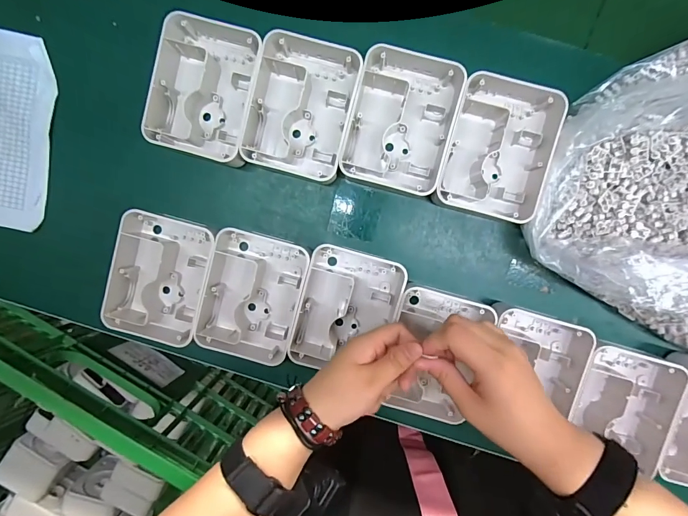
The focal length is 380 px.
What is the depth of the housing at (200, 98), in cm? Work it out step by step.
Opposite edges: (218, 21), (190, 153)
Physical span ≈ 13.8 cm
Span in the image = √((218 - 190)² + (153 - 21)²) = 135 px
Distance from the camera = focal length × physical span / span in the image = 380 × 13.8 / 135 = 38.8 cm
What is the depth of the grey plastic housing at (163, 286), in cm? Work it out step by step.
Opposite edges: (170, 218), (142, 337)
Physical span ≈ 13.2 cm
Span in the image = √((170 - 142)² + (337 - 218)²) = 122 px
Distance from the camera = focal length × physical span / span in the image = 380 × 13.2 / 122 = 41.1 cm
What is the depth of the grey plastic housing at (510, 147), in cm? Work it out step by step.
Opposite edges: (521, 80), (483, 214)
Physical span ≈ 13.8 cm
Span in the image = √((521 - 483)² + (214 - 80)²) = 139 px
Distance from the camera = focal length × physical span / span in the image = 380 × 13.8 / 139 = 37.7 cm
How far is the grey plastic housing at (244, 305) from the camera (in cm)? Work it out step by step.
Opposite edges: (267, 236), (236, 356)
Physical span ≈ 13.4 cm
Span in the image = √((267 - 236)² + (356 - 236)²) = 124 px
Distance from the camera = focal length × physical span / span in the image = 380 × 13.4 / 124 = 41.1 cm
